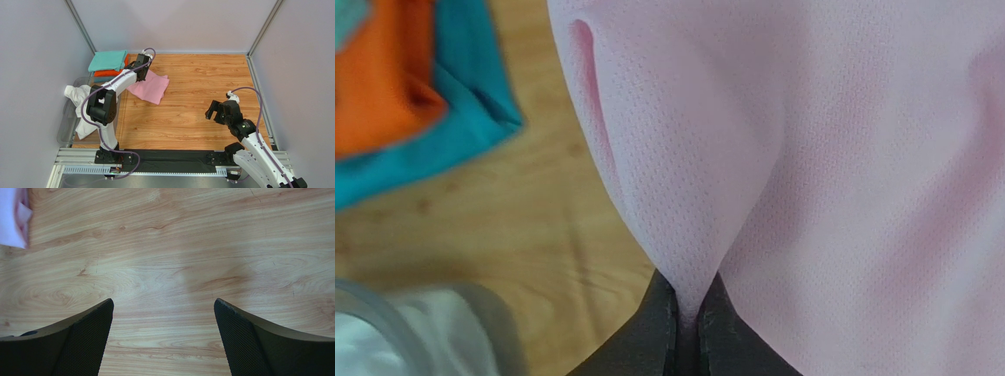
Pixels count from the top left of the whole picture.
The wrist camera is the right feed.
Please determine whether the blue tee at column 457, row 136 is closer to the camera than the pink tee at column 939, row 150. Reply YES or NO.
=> NO
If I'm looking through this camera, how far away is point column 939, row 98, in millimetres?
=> 184 mm
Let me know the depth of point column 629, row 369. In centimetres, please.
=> 8.0 cm
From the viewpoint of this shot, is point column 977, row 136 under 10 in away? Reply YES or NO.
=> YES
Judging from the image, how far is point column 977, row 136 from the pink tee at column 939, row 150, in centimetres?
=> 1.4 cm
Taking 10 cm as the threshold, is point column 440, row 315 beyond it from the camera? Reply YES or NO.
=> YES
